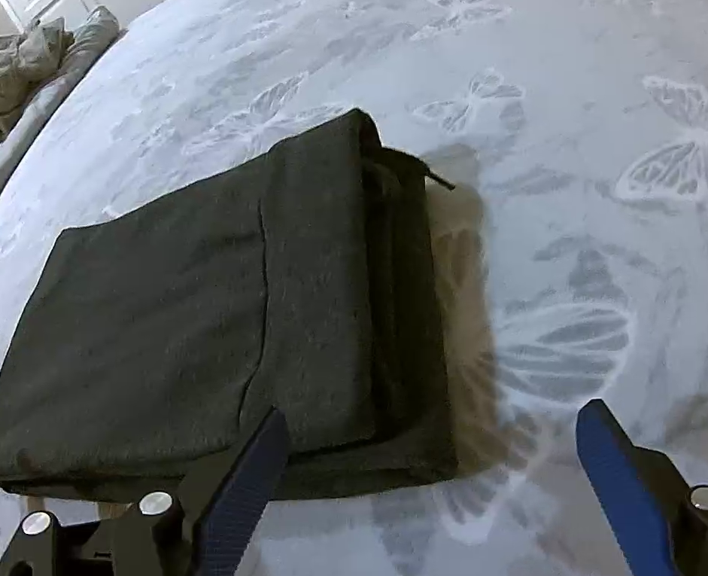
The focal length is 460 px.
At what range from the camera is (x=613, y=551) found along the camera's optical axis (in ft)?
0.391

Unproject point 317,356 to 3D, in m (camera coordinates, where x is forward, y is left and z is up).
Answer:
(0.162, 0.013, -0.024)

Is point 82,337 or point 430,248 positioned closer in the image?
point 430,248

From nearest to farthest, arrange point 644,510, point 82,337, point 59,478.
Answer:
point 644,510 < point 59,478 < point 82,337

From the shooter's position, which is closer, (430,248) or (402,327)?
(402,327)

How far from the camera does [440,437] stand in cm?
15.3

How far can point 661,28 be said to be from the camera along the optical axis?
10.17 inches

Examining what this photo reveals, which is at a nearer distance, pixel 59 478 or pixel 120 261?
pixel 59 478

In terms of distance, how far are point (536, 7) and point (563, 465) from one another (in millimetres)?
371

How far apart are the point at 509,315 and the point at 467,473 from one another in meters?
0.068

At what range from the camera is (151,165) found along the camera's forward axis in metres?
0.424

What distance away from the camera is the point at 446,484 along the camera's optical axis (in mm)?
158

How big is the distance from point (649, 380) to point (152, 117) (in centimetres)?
57.0

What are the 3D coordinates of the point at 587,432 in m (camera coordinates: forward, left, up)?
(0.103, -0.058, -0.037)

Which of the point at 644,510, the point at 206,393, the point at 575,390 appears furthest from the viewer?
the point at 206,393

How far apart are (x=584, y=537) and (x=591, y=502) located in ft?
0.042

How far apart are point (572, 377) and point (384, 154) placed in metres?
0.133

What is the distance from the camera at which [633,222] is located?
7.24 inches

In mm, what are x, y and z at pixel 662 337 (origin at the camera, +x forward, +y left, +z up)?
(151, -119, -20)

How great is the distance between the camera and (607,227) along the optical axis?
18.9 centimetres

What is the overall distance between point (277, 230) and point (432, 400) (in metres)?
0.101

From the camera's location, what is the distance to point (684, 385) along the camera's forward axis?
0.138m

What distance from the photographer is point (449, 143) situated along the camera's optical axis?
26.2 centimetres
